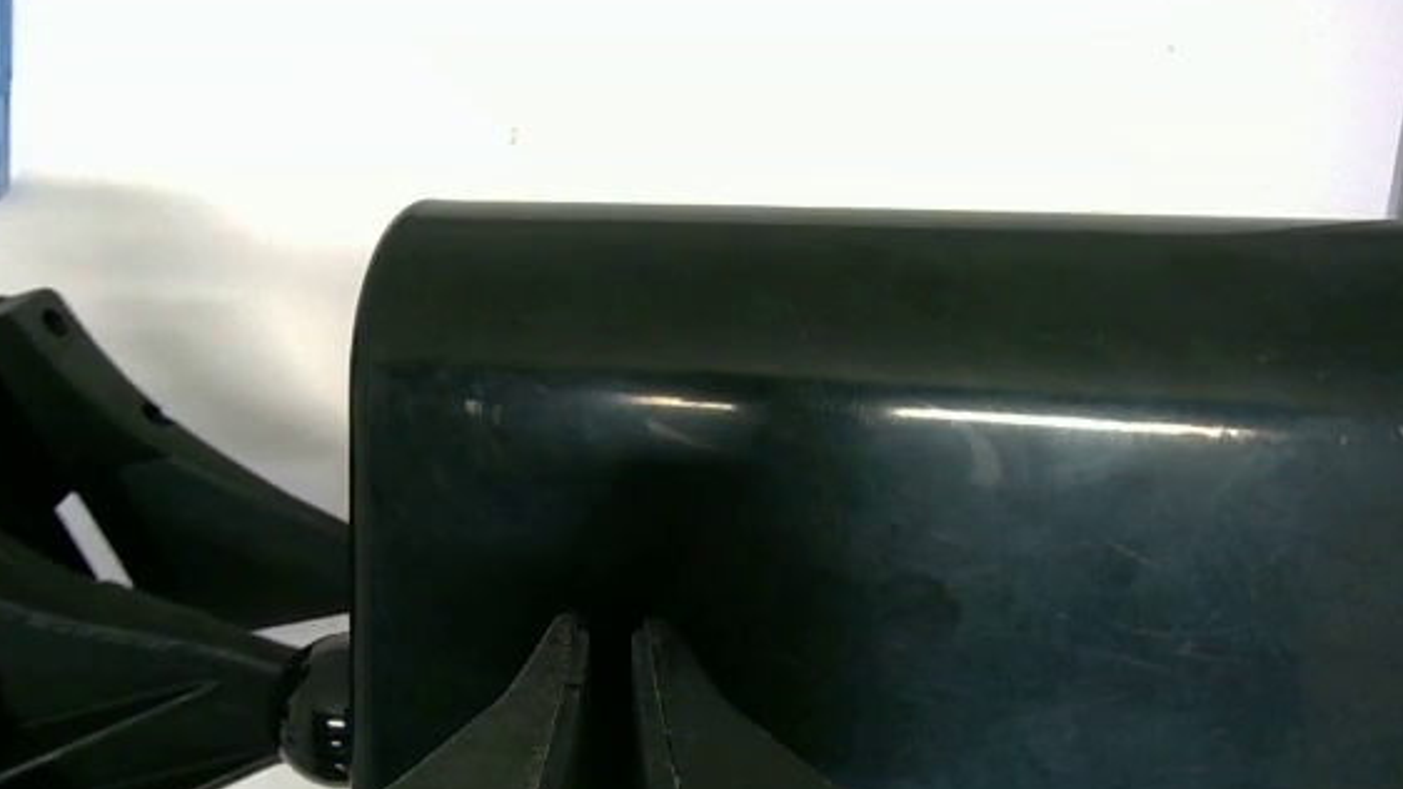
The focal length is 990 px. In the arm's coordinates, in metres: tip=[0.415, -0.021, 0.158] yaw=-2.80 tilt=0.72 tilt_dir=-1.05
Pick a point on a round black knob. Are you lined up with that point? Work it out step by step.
Round black knob: at (315, 722)
Where the gripper would land, going straight down: (611, 639)
Gap right in the picture ≈ -0.063 m
Gap up in the picture ≈ -0.027 m
Picture right, in the arm's axes = (cos(yaw), sin(yaw)) = (cos(-2.80), sin(-2.80)) = (-0.942, -0.335)
Picture up, in the arm's axes = (-sin(yaw), cos(yaw)) = (0.335, -0.942)
Move = gap right * picture right + gap up * picture up = -0.063 * (-0.942, -0.335) + (-0.027) * (0.335, -0.942) = (0.050, 0.047) m
New position = tip + move = (0.415, -0.021) + (0.050, 0.047) = (0.465, 0.026) m
Length of the move = sqrt(0.050^2 + 0.047^2) = 0.069 m
Lined up (within 0.02 m)? 0.069 >= 0.02, so no
